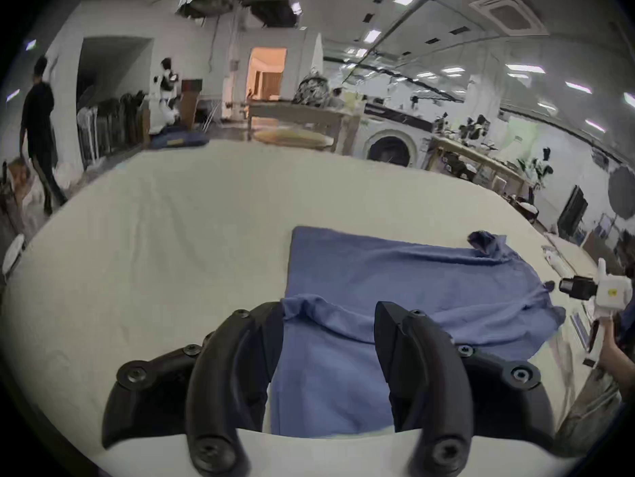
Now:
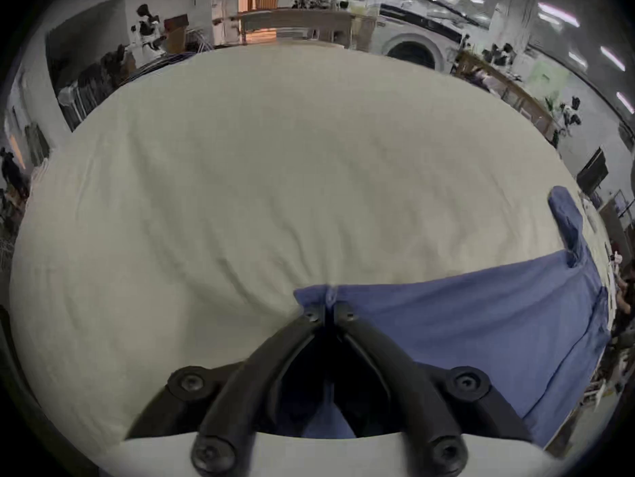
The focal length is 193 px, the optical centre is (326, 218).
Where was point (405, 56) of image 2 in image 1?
[385, 148]
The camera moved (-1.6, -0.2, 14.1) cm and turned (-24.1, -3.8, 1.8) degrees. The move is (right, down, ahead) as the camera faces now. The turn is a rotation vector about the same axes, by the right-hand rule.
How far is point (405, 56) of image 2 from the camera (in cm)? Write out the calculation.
In image 1: (385, 148)
Lens distortion: too large to triangulate
Depth by eye ≈ 89.5 cm
